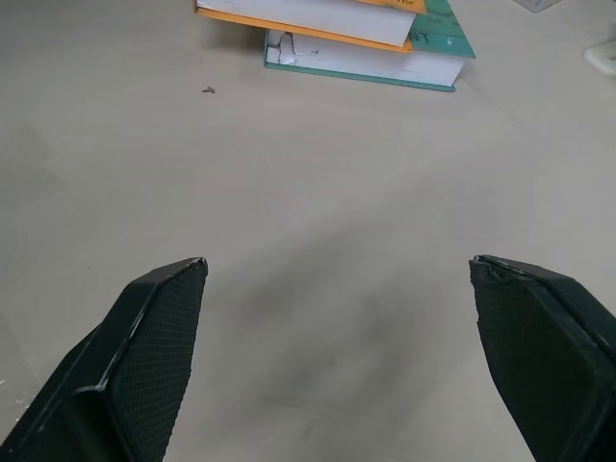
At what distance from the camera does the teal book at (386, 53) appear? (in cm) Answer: 29.8
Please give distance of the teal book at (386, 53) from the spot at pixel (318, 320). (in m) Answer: 0.222
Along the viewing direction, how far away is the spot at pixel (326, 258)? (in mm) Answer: 209
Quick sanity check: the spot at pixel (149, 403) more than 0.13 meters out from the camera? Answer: No
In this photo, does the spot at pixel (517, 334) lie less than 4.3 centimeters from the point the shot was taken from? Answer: No
